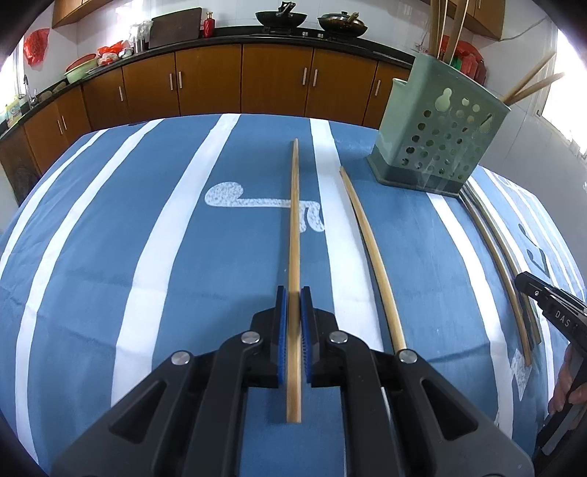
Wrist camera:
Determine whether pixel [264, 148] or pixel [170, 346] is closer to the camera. pixel [170, 346]
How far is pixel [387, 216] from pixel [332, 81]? 1215 millimeters
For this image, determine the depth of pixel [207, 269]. 135 millimeters
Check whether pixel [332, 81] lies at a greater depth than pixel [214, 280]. yes
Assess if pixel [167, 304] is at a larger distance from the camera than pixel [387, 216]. no
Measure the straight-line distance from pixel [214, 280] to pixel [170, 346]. 49 millimeters
